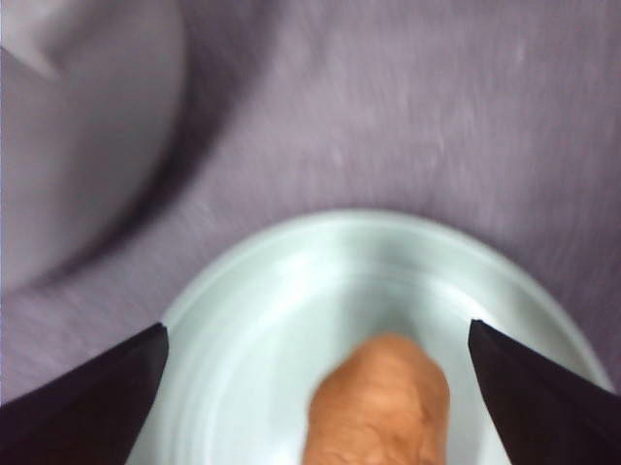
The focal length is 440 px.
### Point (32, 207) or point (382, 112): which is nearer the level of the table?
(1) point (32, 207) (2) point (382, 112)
(2)

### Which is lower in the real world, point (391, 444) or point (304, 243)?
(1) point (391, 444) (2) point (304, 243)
(2)

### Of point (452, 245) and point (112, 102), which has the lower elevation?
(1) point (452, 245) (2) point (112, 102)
(1)

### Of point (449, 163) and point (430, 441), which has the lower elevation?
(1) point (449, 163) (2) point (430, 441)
(1)

